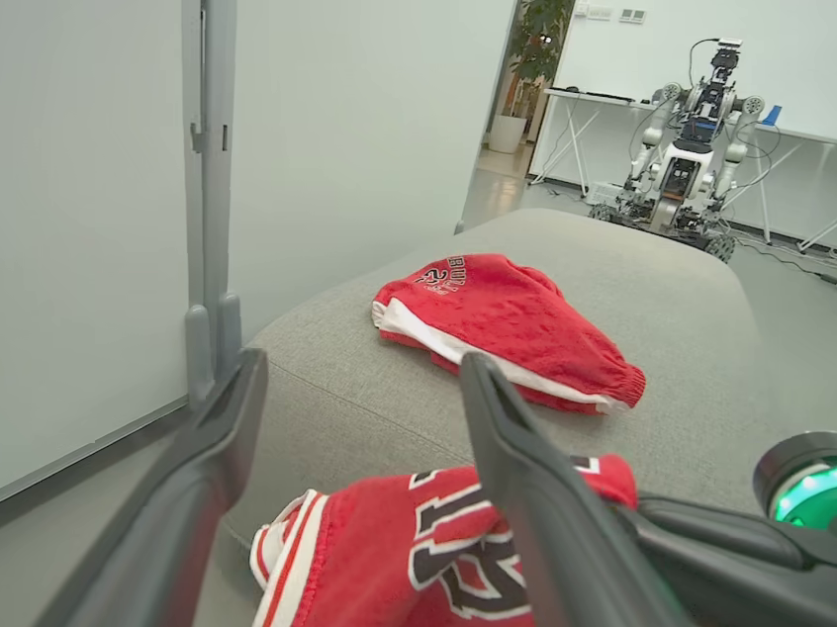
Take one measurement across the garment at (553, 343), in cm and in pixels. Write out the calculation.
Actual span: about 24.2 cm
Edges: (396, 281), (644, 380)
Apparent span = sqrt((644 - 396)^2 + (380 - 281)^2) = 267 px
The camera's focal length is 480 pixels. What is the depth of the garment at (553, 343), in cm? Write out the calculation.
Depth = focal length * actual span / apparent span = 480 * 24.2 / 267 = 43.5 cm
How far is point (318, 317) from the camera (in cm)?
51.4
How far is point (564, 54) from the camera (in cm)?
335.7
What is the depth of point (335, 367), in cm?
45.0
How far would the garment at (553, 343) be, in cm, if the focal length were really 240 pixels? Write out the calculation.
Depth = focal length * actual span / apparent span = 240 * 24.2 / 267 = 21.8 cm
